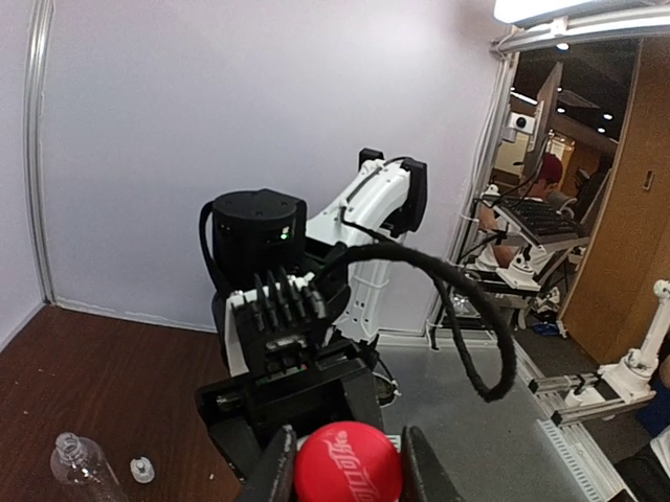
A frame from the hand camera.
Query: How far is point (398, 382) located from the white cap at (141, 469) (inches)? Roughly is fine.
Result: ~20 in
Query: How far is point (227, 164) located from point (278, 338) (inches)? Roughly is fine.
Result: ~24 in
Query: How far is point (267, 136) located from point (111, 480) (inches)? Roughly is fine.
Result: ~25 in
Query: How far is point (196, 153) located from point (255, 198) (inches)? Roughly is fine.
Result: ~20 in
